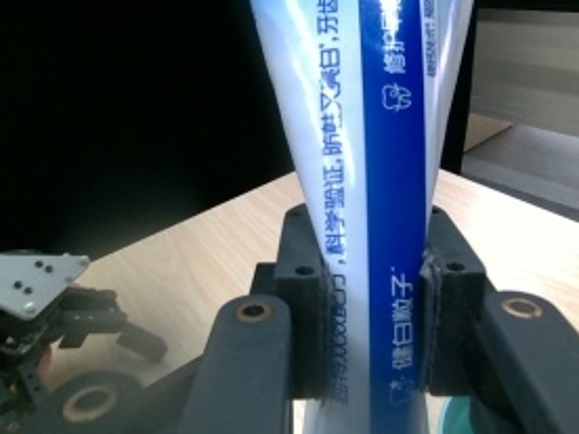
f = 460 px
<question>Please give distance of the tube at (x=372, y=170) from the point at (x=460, y=225). Roughly is fine.</question>
<answer>0.43 metres</answer>
<question>How much distance separates the camera from the tube at (x=372, y=170)? Roughly is fine.</question>
<answer>0.08 metres</answer>
<question>Can you tell how far the point at (x=158, y=206) is from the camera? Roughly is fine.</question>
<answer>0.86 metres</answer>
<question>Estimate how far from the lens the point at (x=393, y=336) is. Roughly is fine.</question>
<answer>0.08 metres</answer>
<question>From where the camera sits, does the point at (x=460, y=225) lie nearer than the point at (x=546, y=122)? True or false?</question>
<answer>True</answer>
